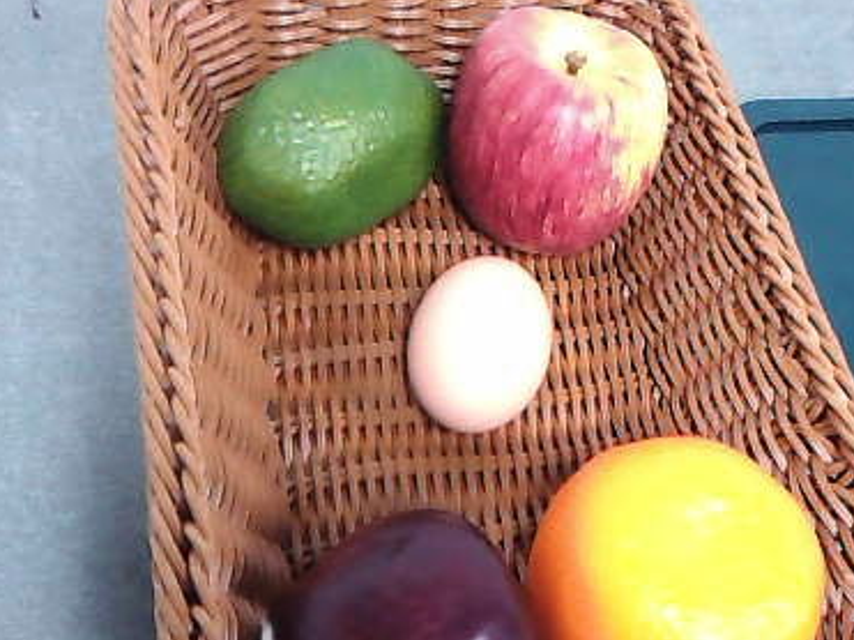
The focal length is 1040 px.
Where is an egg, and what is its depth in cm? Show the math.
Position in the image: (482, 321)
Edges: (479, 258), (479, 431)
Size in the image = 431 - 258 = 173 px
True size: about 5.3 cm
Depth = focal length * true size / size in the image = 1040 * 5.3 / 173 = 31.9 cm
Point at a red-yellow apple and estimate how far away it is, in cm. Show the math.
Position in the image: (560, 120)
Edges: (518, 248), (588, 19)
Size in the image = sqrt((588 - 518)^2 + (248 - 19)^2) = 239 px
True size: about 7.5 cm
Depth = focal length * true size / size in the image = 1040 * 7.5 / 239 = 32.6 cm
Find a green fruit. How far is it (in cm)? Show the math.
Position in the image: (330, 143)
Edges: (228, 201), (435, 89)
Size in the image = sqrt((435 - 228)^2 + (201 - 89)^2) = 235 px
True size: about 7.6 cm
Depth = focal length * true size / size in the image = 1040 * 7.6 / 235 = 33.6 cm
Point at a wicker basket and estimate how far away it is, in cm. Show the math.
Position in the image: (288, 438)
Edges: (144, 398), (838, 346)
Size in the image = sqrt((838 - 144)^2 + (398 - 346)^2) = 696 px
True size: about 19.6 cm
Depth = focal length * true size / size in the image = 1040 * 19.6 / 696 = 29.3 cm
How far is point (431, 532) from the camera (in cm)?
25.3
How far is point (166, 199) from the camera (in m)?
0.29
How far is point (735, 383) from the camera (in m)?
0.33
